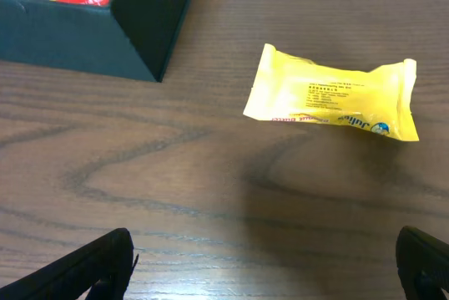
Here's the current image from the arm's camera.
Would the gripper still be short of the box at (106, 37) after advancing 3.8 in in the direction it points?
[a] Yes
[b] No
a
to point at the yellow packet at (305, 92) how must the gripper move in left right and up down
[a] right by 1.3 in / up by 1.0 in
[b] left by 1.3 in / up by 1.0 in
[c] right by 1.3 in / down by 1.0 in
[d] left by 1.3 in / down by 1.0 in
a
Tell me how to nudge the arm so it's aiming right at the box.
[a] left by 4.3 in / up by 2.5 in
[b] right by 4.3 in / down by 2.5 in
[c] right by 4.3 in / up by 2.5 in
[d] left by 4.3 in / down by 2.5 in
a
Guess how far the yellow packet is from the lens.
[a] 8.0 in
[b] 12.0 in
a
